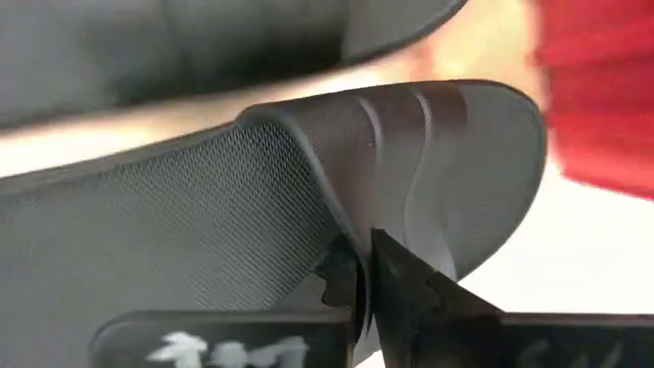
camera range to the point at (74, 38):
5 inches
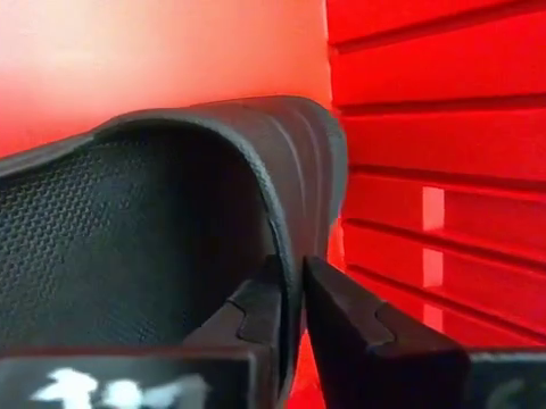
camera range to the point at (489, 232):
6 inches
